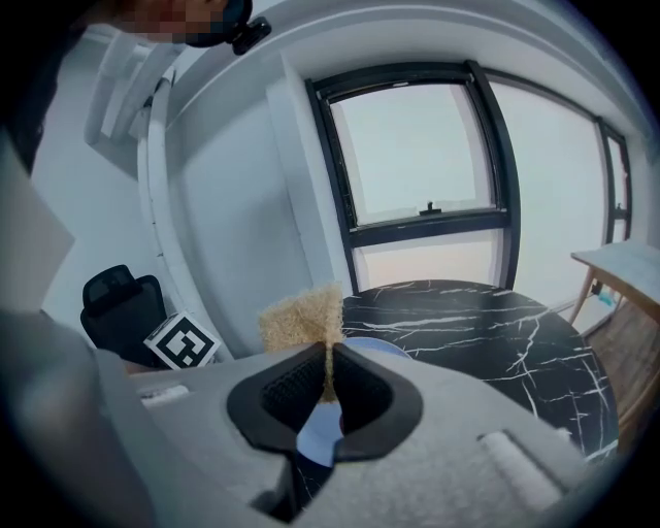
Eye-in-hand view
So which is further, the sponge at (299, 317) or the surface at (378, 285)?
the surface at (378, 285)
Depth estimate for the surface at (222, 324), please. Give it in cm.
88.7 cm
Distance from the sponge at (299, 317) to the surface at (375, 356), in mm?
62 mm
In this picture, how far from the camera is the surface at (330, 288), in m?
0.121 m
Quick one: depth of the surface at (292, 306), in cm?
11.5 cm
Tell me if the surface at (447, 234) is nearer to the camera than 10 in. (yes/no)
no
